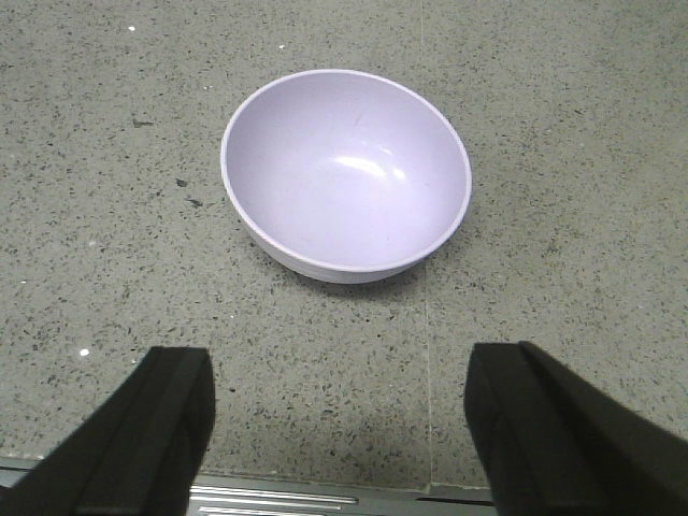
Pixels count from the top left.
Quick one: how much further out is the surface at (285,47) than the surface at (310,202), in centimeters? Tell me briefly.
About 9.1 centimetres.
Straight-line distance, the surface at (232,438) to the surface at (310,202), in centimeters? Tell me briefly.
Estimated: 13.7 centimetres.
What's the distance to the surface at (96,161) from the camera position, in centimeters? Tell me briefly.
About 33.5 centimetres from the camera.
